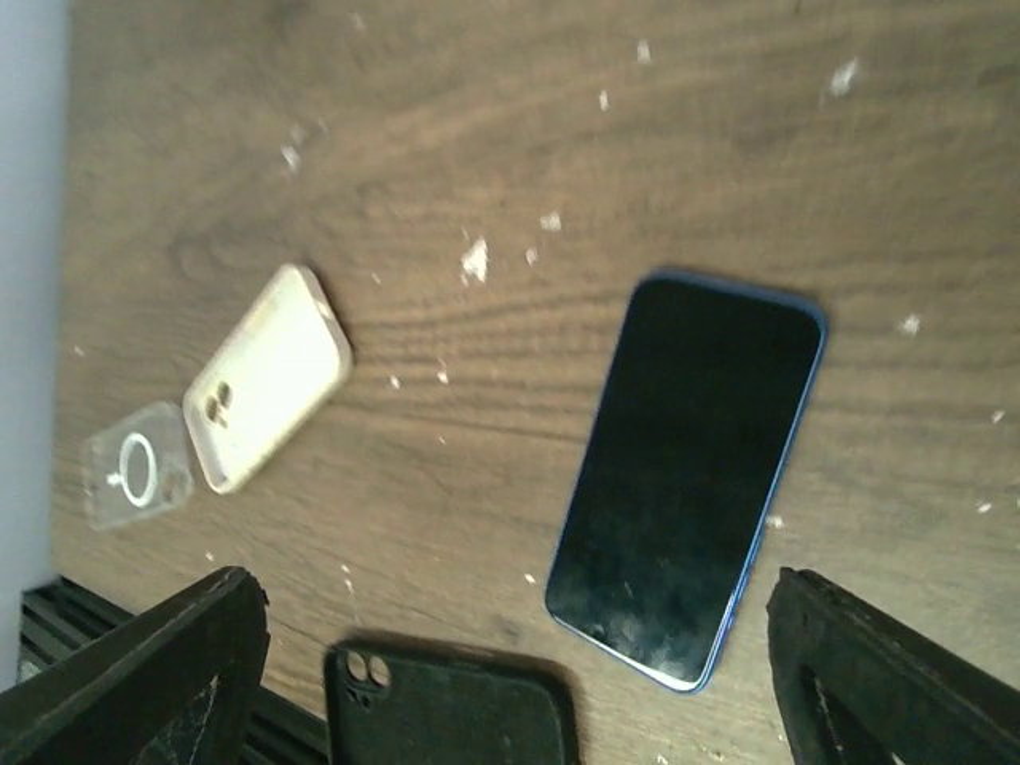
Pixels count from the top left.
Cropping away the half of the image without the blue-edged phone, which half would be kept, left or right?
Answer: right
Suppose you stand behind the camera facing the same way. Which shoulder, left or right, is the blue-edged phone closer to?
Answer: right
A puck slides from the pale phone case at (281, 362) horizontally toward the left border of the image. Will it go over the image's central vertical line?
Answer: no
